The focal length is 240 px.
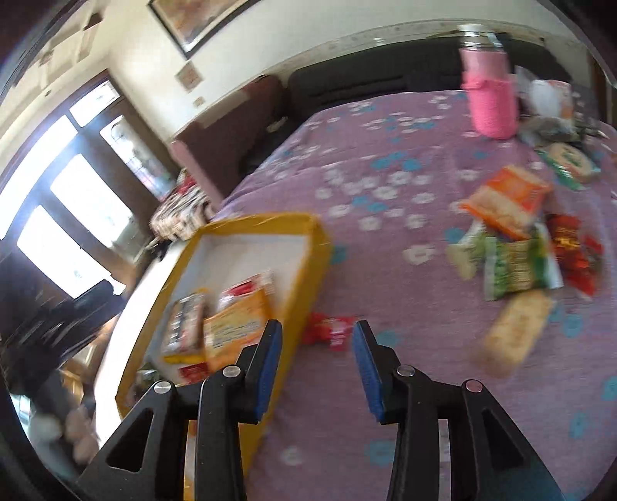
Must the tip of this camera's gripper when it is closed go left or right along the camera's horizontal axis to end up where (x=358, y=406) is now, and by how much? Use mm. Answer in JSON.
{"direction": "right", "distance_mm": 31}

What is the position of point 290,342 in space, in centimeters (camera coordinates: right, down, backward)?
(-2.0, 6.3, -18.8)

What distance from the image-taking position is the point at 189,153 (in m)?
1.047

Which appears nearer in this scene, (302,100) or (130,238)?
(302,100)

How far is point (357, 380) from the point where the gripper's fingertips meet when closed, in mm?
71

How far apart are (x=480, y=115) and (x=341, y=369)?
39.1 centimetres

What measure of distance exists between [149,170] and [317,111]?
2483mm

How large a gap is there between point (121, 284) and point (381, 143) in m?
3.204

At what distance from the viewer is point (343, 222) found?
27.2 centimetres

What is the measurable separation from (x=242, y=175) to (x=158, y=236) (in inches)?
68.53

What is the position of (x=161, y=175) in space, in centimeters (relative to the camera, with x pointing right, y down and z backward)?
(-208.2, -122.6, -256.3)

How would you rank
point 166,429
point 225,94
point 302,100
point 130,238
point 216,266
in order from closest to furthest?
1. point 166,429
2. point 216,266
3. point 302,100
4. point 225,94
5. point 130,238

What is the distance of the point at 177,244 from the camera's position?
2.333 meters

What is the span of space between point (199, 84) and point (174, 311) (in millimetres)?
2473

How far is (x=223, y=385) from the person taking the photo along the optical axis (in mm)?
62

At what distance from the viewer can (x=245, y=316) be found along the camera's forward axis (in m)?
0.221

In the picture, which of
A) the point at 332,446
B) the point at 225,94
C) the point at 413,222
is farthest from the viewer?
the point at 225,94

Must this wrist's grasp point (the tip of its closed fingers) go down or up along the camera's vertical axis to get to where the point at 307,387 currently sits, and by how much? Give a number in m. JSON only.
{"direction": "down", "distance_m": 0.064}

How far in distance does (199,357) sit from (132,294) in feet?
9.820

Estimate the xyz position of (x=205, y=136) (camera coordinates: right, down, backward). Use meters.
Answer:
(-0.611, -0.721, -1.081)

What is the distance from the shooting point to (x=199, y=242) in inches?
13.59

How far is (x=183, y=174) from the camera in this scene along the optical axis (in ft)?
7.047

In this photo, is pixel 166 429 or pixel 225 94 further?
pixel 225 94

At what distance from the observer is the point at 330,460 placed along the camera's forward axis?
0.133 m

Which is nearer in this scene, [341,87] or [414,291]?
[414,291]

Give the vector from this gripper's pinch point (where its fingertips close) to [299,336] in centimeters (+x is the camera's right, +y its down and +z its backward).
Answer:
(-1.5, 2.4, -6.9)

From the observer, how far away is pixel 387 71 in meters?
0.954
